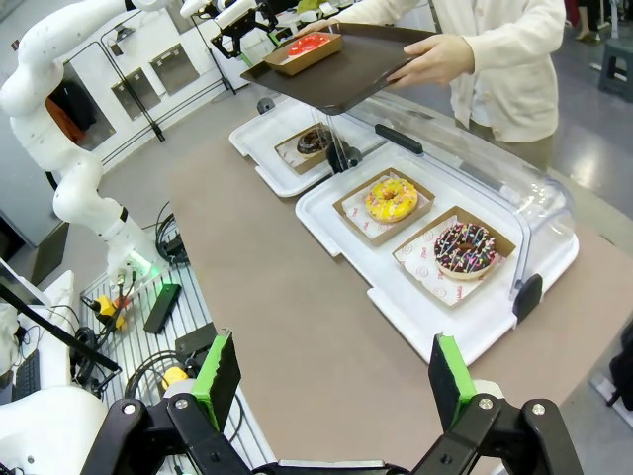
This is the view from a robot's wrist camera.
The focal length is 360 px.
- The spot at pixel (233, 254) and the spot at pixel (522, 360): which of them is farther from the lens? Use a full sentence.
- Comparing the spot at pixel (522, 360) and the spot at pixel (233, 254), the more distant object is the spot at pixel (233, 254).
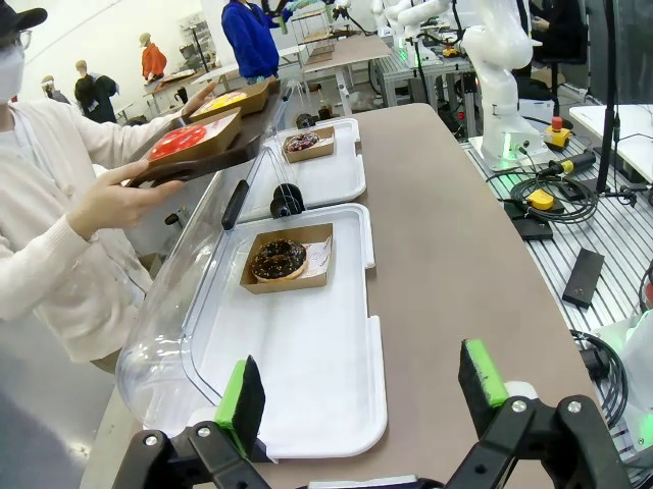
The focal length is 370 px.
- The spot at pixel (127, 28) and the spot at pixel (76, 465): which of them is farther from the lens? Use a full sentence.
- Comparing the spot at pixel (76, 465) and the spot at pixel (127, 28), the more distant object is the spot at pixel (127, 28).
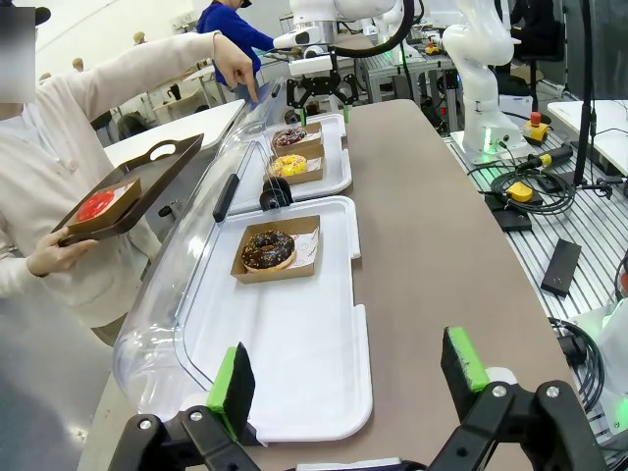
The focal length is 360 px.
- The spot at pixel (548, 228) and the spot at pixel (279, 343): which of them is farther from the lens? Use a full sentence.
- Comparing the spot at pixel (279, 343) and the spot at pixel (548, 228), the more distant object is the spot at pixel (548, 228).
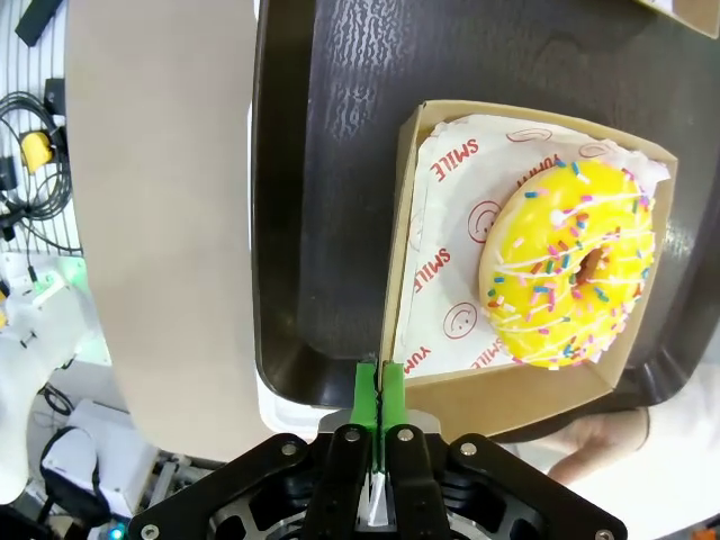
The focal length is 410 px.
- The spot at pixel (186, 507) and the spot at pixel (191, 473): which of them is farther from the lens? Use a full sentence.
- Comparing the spot at pixel (191, 473) and the spot at pixel (186, 507), the more distant object is the spot at pixel (191, 473).
